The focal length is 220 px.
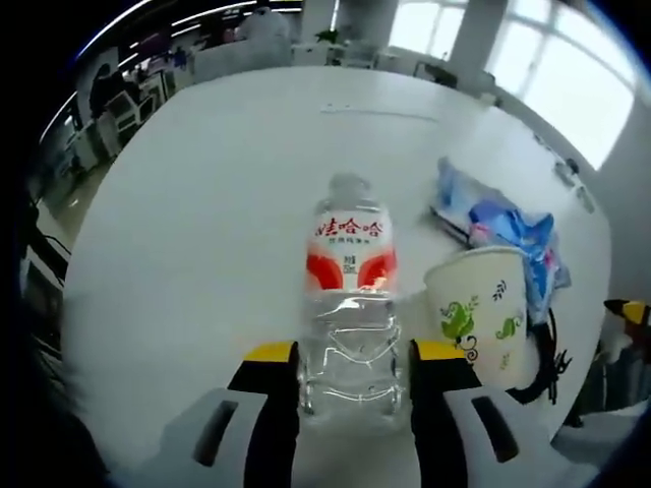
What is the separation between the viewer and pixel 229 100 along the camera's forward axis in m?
0.35

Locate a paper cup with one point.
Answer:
(480,315)

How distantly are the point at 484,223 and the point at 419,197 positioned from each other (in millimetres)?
76

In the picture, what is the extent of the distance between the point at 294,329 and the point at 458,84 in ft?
4.88

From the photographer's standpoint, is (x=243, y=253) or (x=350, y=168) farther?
(x=350, y=168)

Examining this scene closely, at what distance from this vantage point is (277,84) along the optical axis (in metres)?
0.42

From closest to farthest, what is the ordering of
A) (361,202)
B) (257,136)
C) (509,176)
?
(361,202), (257,136), (509,176)

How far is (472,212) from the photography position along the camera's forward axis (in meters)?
0.20

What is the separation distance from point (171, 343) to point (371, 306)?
0.472 ft

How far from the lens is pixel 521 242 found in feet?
0.57

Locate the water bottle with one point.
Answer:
(350,305)

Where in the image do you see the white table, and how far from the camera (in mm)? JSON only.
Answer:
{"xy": [203, 203], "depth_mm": 177}

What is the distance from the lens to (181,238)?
0.15 m

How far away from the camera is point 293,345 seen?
0.10 metres

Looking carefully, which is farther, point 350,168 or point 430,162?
point 430,162

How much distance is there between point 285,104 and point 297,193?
0.897 ft

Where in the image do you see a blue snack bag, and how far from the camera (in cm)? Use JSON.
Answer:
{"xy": [498, 229], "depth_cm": 17.9}

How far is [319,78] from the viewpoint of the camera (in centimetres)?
48.5

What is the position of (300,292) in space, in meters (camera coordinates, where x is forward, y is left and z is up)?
(0.146, 0.032, -0.029)

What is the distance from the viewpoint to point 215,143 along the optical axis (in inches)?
9.35

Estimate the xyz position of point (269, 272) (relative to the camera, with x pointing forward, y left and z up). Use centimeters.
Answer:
(15.0, 5.7, -1.6)
